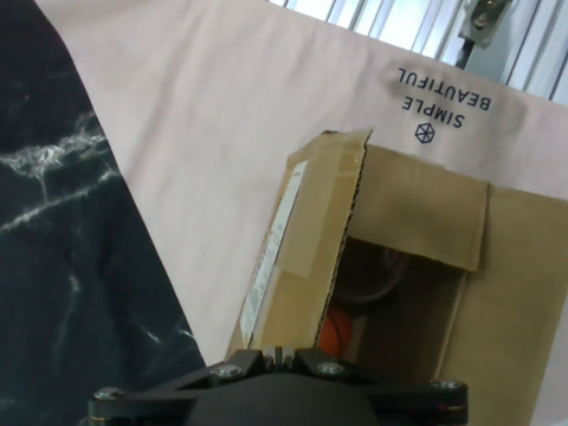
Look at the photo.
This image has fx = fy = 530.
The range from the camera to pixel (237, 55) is 46.7 cm.
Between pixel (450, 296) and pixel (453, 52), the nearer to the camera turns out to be pixel (450, 296).
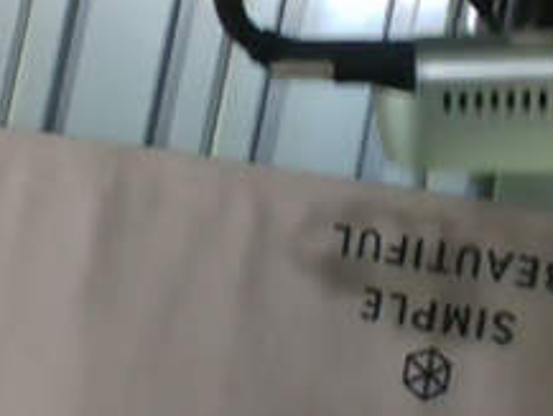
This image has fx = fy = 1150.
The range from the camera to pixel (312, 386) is 41.3 cm.
